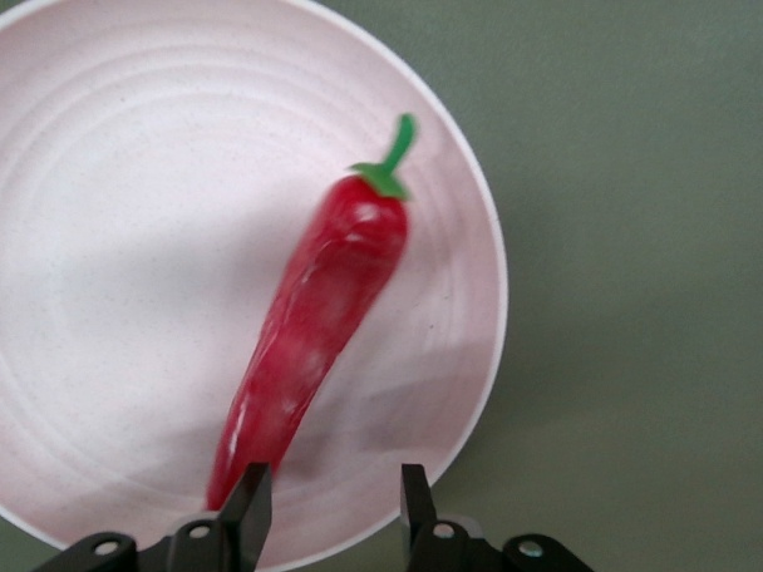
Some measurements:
Measured from the fingertips, the chili pepper at pixel (349, 251) is 8.0 cm away.
The plate at pixel (153, 144) lies to the gripper's left.
Measured along the approach axis, the fingertips are short of the plate at pixel (153, 144) by 0.5 cm.
